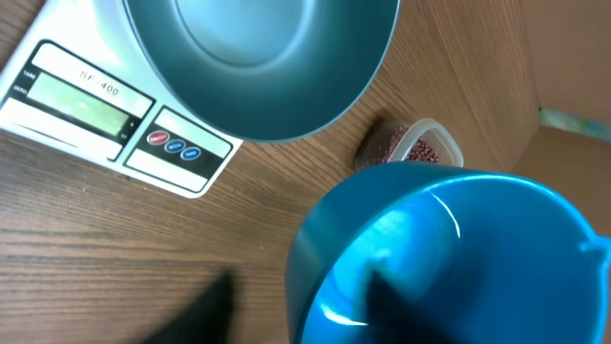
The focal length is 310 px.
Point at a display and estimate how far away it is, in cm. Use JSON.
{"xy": [52, 92], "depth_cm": 18.7}
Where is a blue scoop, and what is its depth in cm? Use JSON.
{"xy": [484, 248], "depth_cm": 11.3}
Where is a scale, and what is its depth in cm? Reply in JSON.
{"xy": [90, 104], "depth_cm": 20.0}
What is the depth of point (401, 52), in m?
0.38
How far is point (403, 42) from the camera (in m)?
0.37
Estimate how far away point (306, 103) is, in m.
0.23
